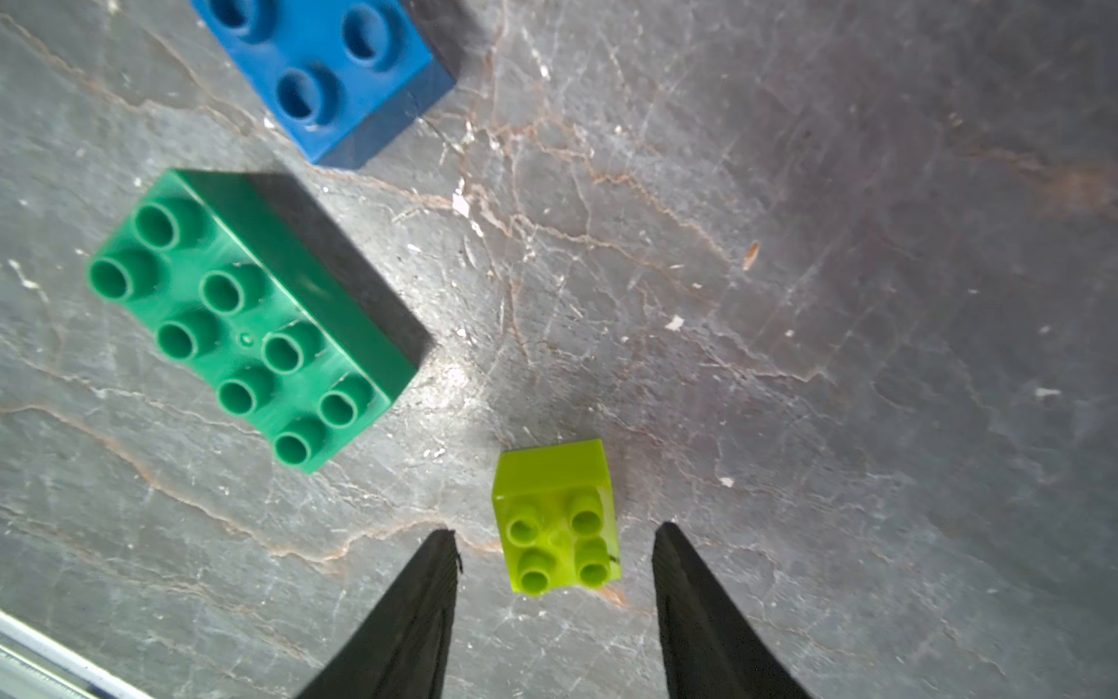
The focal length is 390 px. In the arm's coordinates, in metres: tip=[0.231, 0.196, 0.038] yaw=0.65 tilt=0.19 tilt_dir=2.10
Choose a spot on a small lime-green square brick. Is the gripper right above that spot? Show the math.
Small lime-green square brick: at (553, 491)
Spot straight below the gripper: (552, 539)
Gap right in the image: about 0.000 m
Gap up in the image: about 0.012 m
Image right, in the arm's axes = (cos(yaw), sin(yaw)) = (cos(0.65), sin(0.65)) = (0.796, 0.605)
Image up, in the arm's axes = (-sin(yaw), cos(yaw)) = (-0.605, 0.796)
Move = gap right * image right + gap up * image up = 0.000 * (0.796, 0.605) + 0.012 * (-0.605, 0.796) = (-0.007, 0.010) m
New position = tip + move = (0.231, 0.196) + (-0.007, 0.010) = (0.224, 0.206) m
Length of the move = sqrt((-0.007)^2 + 0.010^2) = 0.012 m
Lined up (within 0.02 m)? 0.012 < 0.02, so yes
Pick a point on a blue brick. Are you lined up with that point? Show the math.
Blue brick: at (339, 64)
Spot straight below the gripper: (552, 539)
Gap right in the image: about -0.040 m
Gap up in the image: about 0.101 m
Image right, in the arm's axes = (cos(yaw), sin(yaw)) = (cos(0.65), sin(0.65)) = (0.796, 0.605)
Image up, in the arm's axes = (-sin(yaw), cos(yaw)) = (-0.605, 0.796)
Move = gap right * image right + gap up * image up = -0.040 * (0.796, 0.605) + 0.101 * (-0.605, 0.796) = (-0.093, 0.056) m
New position = tip + move = (0.231, 0.196) + (-0.093, 0.056) = (0.138, 0.252) m
Length of the move = sqrt((-0.093)^2 + 0.056^2) = 0.109 m
Lined up (within 0.02 m)? 0.109 >= 0.02, so no
